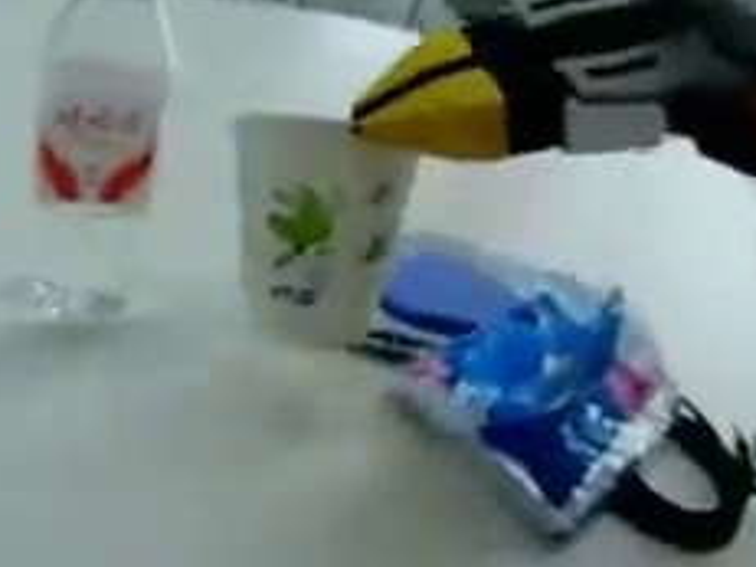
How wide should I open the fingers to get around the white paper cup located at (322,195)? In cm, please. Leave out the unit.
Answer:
5.9
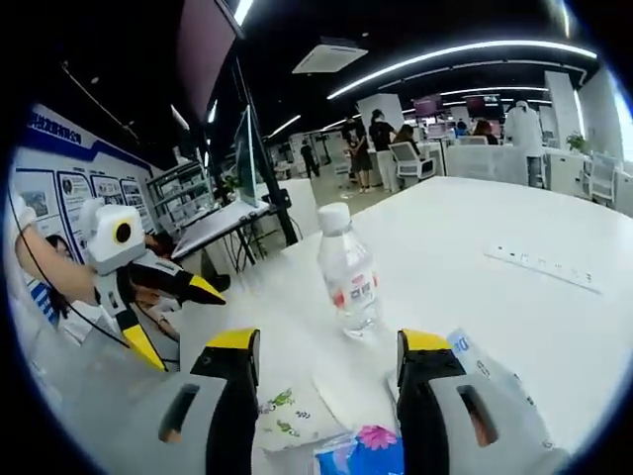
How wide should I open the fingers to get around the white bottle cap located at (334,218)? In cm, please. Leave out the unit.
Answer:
3.0
